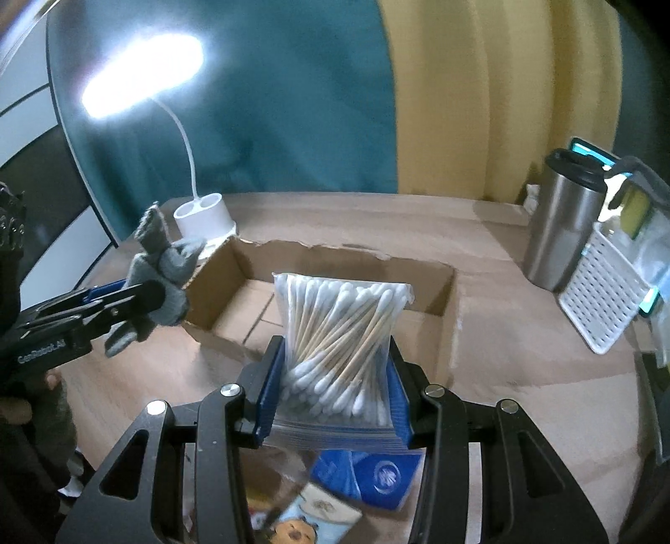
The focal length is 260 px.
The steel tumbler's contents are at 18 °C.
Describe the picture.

A black gripper holds a clear bag of cotton swabs over an open cardboard box on a table, with a lit lamp, a gloved hand holding another gripper, and a steel tumbler nearby.

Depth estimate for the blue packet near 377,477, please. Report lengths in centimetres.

14.1 cm

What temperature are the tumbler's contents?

18 °C

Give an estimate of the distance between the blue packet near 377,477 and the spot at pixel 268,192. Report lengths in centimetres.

52.7 cm

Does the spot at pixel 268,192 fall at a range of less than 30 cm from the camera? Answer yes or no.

no

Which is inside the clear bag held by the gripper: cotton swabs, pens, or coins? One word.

Swabs

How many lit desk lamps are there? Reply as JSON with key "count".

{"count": 1}

